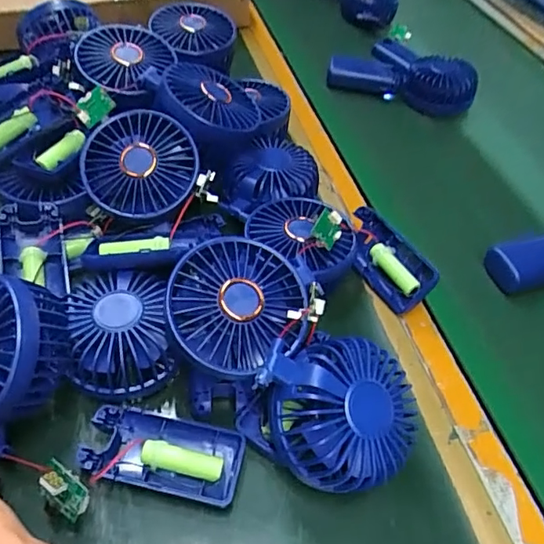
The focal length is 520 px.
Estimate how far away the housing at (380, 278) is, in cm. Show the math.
Edge pixels: (353, 212), (431, 290)
True size ≈ 8.9 cm
Size in pixels = √((431 − 353)² + (290 − 212)²) = 110 px
Distance = focal length × true size ÷ size in pixels = 520 × 8.9 ÷ 110 = 42.1 cm
